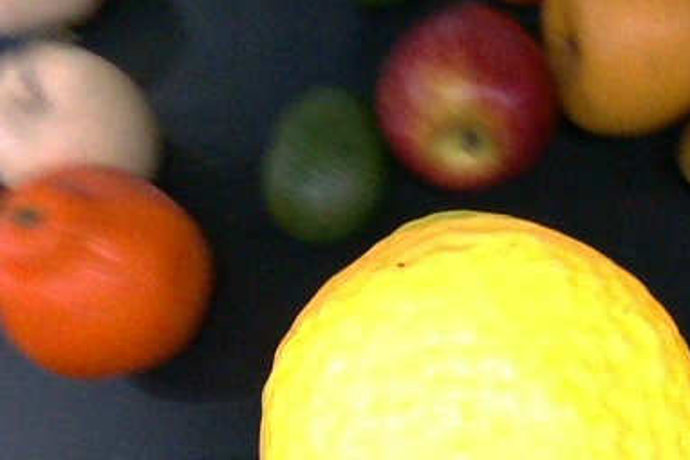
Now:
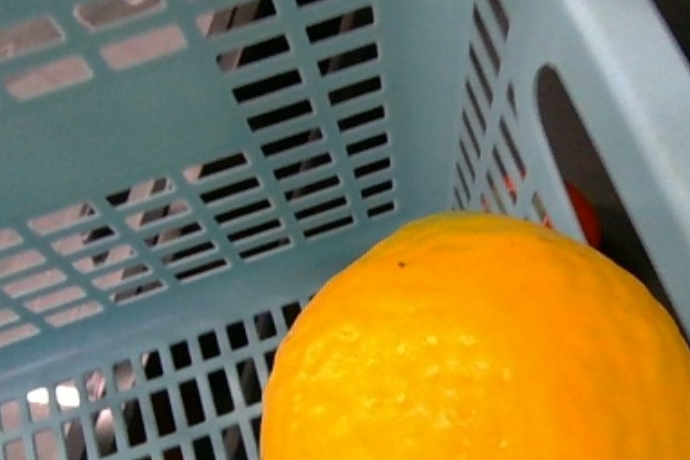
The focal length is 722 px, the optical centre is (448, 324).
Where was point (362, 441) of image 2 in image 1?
moved
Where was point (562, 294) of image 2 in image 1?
moved
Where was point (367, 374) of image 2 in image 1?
moved
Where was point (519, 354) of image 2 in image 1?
moved
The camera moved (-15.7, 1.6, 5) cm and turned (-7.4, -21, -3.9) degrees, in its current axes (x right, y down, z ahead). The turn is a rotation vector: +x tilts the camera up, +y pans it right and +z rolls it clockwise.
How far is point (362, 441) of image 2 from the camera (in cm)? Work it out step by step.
Match in image 1: it moved, so can't triangulate
Depth by eye: about 6.6 cm
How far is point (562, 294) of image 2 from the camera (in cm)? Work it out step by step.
Match in image 1: it moved, so can't triangulate
Depth by eye: about 7.0 cm
